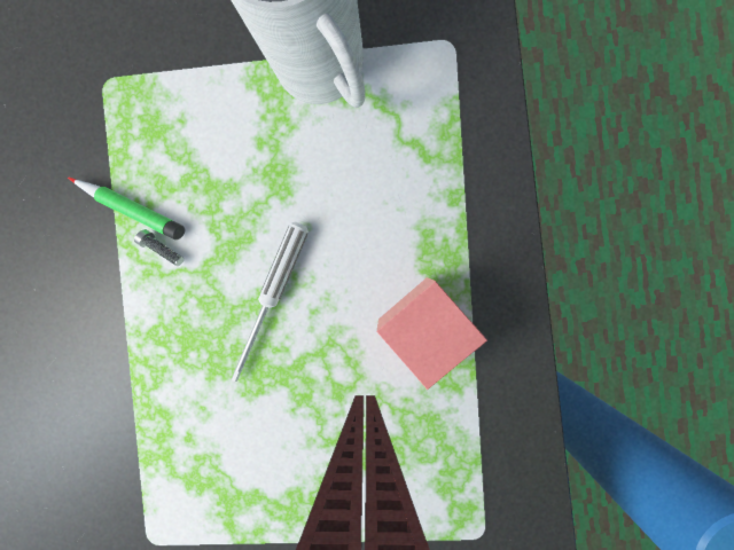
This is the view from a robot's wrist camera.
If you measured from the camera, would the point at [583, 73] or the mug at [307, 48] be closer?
mug at [307, 48]
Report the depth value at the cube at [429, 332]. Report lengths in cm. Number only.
23.8
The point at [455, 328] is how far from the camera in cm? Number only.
23.6
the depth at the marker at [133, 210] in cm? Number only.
29.1
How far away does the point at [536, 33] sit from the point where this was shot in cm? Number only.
108.5
